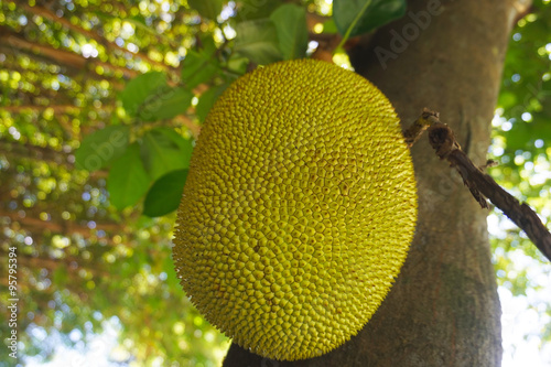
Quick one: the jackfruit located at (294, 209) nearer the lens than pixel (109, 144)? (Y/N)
Y
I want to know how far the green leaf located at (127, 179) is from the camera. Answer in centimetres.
99.7 centimetres
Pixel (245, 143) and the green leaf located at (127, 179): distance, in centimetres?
37.7 centimetres
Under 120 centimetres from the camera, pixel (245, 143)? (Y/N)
Y
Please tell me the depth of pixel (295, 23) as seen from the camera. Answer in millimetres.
844 millimetres
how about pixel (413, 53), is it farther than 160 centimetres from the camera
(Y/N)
N
